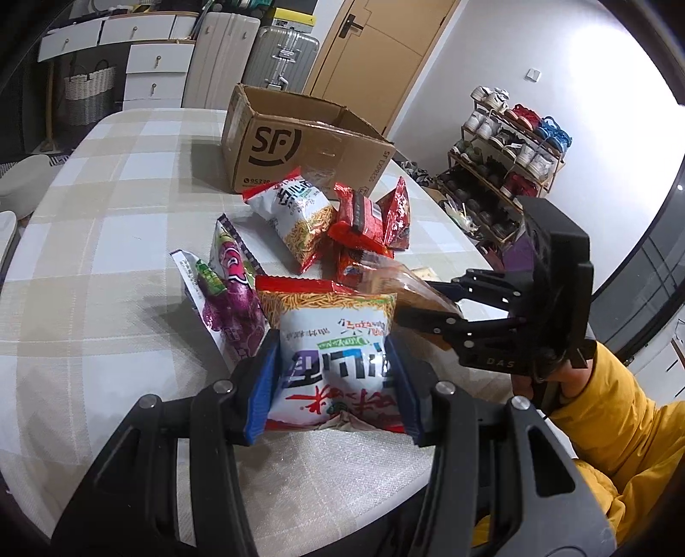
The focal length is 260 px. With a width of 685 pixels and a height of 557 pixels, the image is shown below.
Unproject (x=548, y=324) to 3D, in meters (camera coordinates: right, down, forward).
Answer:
(0.149, 0.038, 0.137)

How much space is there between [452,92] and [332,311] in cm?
355.1

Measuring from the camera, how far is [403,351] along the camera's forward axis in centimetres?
10.1

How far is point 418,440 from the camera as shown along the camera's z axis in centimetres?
6.6

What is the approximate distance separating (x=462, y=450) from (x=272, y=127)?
359 millimetres

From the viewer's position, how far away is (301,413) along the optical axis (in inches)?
3.66

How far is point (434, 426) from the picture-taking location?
66mm

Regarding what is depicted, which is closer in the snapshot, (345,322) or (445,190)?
(345,322)

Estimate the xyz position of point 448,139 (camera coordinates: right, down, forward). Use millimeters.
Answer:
(1348, -1578, 2687)

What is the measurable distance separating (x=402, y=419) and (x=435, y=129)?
354.2 cm

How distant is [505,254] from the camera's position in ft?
5.835

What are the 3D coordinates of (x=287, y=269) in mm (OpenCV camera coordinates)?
(-53, -1, 277)

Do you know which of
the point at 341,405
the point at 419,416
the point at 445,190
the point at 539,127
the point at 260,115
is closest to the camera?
the point at 419,416

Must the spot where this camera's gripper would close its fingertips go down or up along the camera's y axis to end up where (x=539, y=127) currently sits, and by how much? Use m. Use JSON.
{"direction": "up", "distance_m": 1.203}

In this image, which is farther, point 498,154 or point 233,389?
point 498,154

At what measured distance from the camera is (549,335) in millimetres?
138

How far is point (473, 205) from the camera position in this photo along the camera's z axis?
2116 mm

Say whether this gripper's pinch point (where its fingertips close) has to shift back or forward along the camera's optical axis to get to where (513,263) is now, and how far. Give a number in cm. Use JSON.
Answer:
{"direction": "forward", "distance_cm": 155.5}

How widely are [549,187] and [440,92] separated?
2.002 meters

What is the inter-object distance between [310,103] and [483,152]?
2385mm

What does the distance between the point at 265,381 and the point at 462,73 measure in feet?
11.949

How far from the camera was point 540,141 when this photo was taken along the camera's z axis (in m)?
1.453

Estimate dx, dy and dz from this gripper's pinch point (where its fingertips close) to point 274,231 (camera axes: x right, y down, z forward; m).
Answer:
(-0.075, -0.082, 0.180)

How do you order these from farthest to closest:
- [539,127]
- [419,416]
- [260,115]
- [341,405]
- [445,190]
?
[445,190], [539,127], [260,115], [341,405], [419,416]

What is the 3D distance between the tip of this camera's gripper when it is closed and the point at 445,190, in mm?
2647

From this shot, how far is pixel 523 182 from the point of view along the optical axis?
5.535 ft

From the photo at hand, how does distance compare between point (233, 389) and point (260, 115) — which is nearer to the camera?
point (233, 389)
